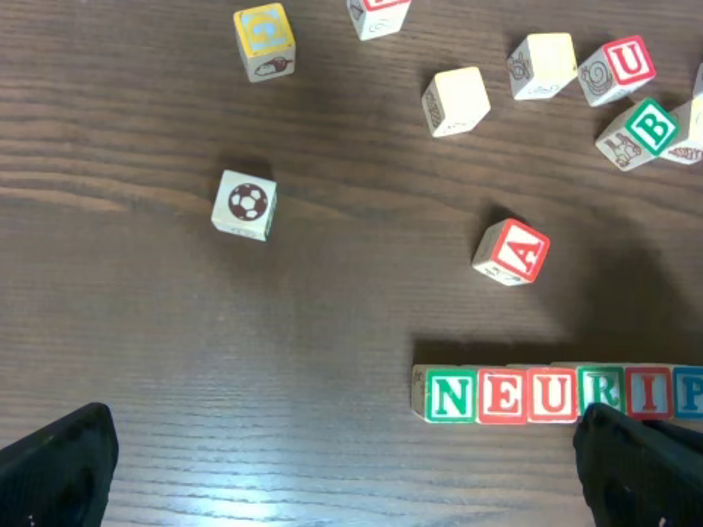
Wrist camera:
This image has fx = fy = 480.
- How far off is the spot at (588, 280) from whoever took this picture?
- 317 mm
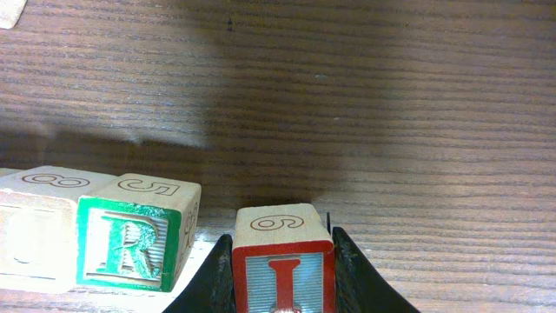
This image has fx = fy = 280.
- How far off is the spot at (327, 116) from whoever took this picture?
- 111 mm
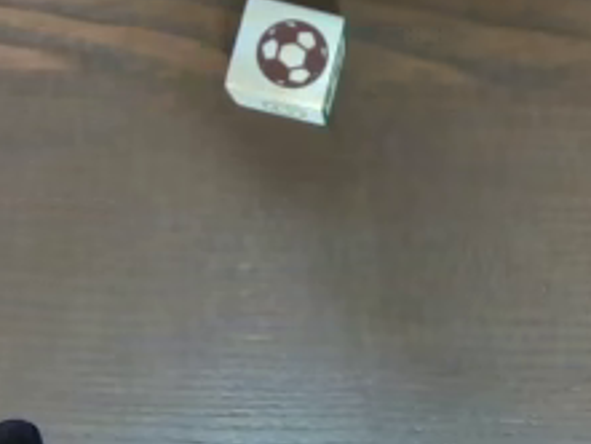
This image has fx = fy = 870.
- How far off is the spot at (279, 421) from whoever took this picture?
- 289 mm
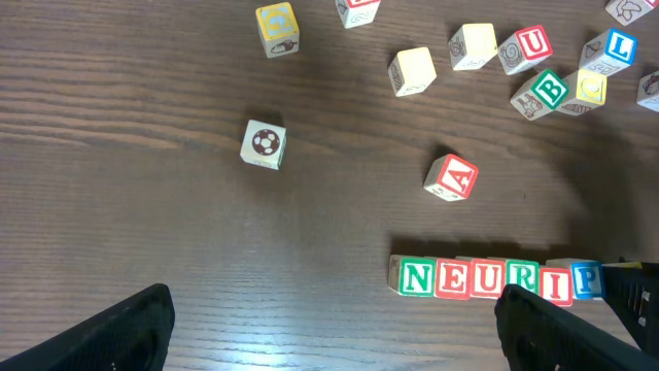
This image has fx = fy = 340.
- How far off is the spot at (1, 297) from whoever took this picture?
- 255 mm
